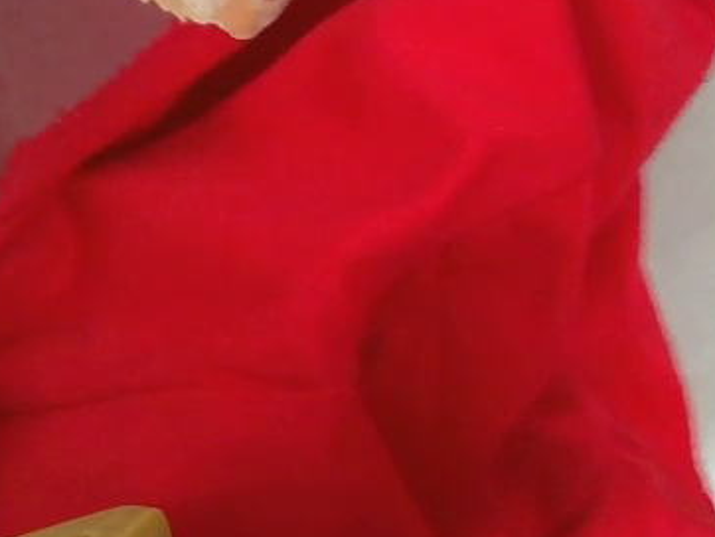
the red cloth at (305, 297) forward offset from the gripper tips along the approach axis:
0.03m.
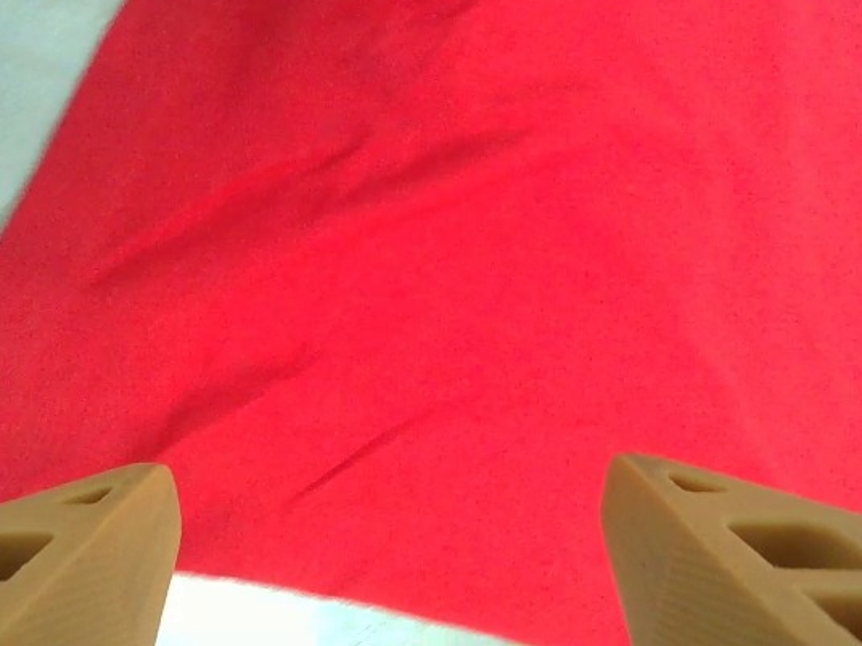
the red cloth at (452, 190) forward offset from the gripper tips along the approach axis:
0.13m.
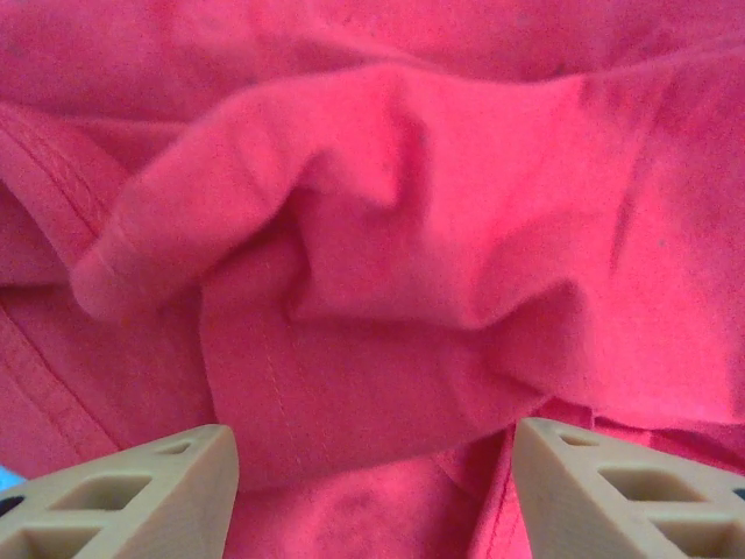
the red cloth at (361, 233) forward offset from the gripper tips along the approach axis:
0.03m.
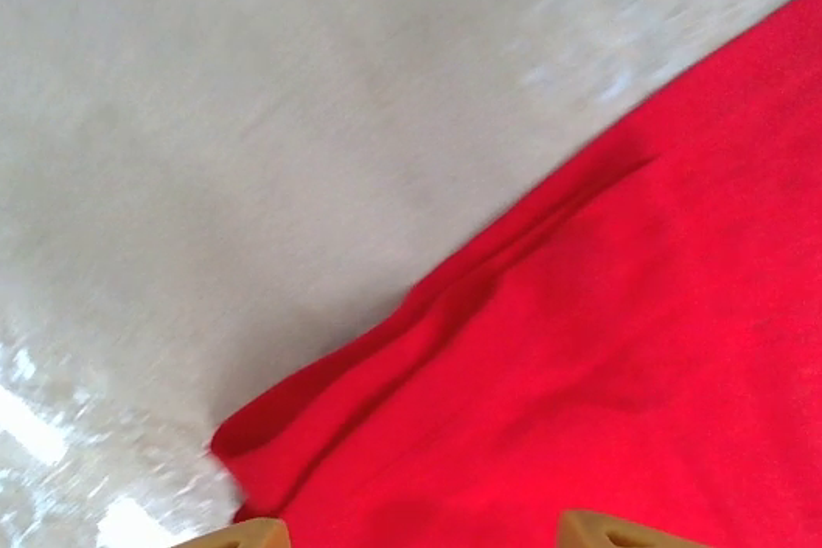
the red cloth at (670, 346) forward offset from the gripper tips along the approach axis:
0.07m.
